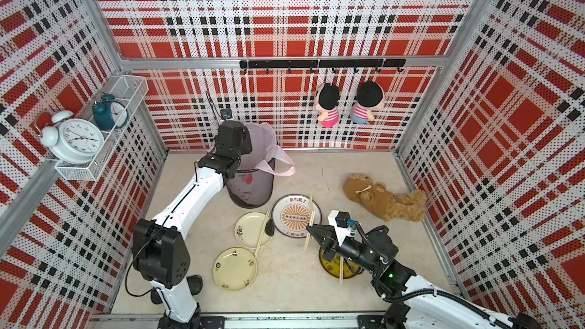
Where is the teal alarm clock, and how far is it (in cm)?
(108, 113), 72.2 cm
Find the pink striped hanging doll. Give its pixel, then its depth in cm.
(327, 94), 96.7 cm
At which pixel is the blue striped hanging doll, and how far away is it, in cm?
(370, 95), 93.4 cm
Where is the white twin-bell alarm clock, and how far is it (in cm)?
(81, 140), 64.6 cm
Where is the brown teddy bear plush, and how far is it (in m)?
(361, 188), 0.966 m
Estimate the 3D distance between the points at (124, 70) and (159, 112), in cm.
22.1
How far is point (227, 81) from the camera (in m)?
1.000
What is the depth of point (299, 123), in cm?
119.1
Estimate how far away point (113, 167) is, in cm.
89.4
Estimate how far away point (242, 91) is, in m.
1.040
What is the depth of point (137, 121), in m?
1.060
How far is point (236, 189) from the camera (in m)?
0.921
